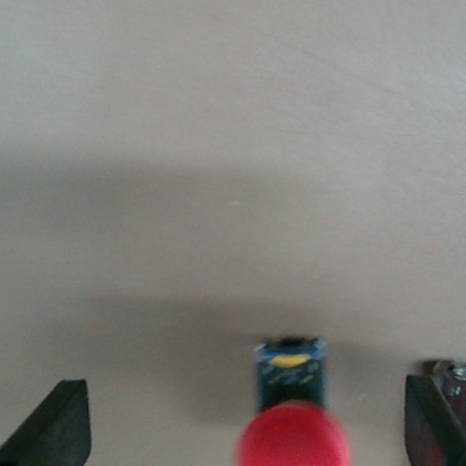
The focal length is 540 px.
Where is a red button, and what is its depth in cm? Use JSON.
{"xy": [293, 454], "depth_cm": 19.3}
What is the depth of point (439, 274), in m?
0.249
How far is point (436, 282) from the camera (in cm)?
25.0
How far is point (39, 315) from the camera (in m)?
0.253
